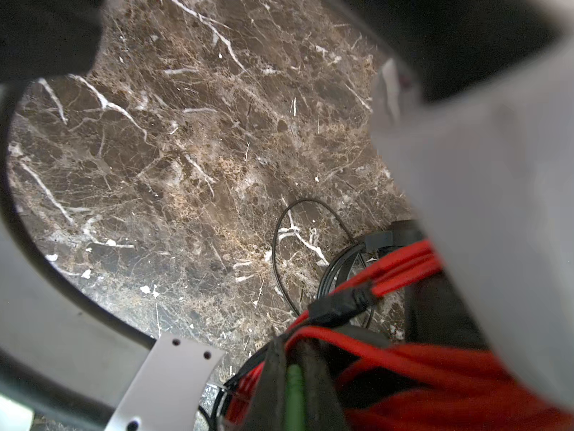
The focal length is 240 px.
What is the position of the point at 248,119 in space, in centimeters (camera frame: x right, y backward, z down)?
(-5.3, -33.3, -12.4)

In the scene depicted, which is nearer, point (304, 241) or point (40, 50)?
point (40, 50)

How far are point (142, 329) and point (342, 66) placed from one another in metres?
0.430

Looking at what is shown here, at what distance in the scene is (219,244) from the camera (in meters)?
0.311

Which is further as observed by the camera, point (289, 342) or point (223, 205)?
point (223, 205)

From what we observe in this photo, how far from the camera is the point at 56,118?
0.288m

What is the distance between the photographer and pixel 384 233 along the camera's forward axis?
295mm

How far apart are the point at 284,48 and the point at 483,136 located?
396 mm

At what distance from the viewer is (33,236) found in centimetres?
27.4

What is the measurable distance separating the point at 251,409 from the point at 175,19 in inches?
16.38

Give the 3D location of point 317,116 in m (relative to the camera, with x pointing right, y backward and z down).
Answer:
(0.046, -0.354, -0.136)

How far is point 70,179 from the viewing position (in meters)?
0.286

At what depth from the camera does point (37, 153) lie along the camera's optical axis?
0.282 metres

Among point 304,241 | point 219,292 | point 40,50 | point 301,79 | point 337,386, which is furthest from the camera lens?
point 301,79

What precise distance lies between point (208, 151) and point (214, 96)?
0.072m

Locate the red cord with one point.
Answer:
(399, 268)

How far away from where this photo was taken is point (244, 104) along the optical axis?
13.13 inches

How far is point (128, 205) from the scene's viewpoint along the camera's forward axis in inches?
11.61
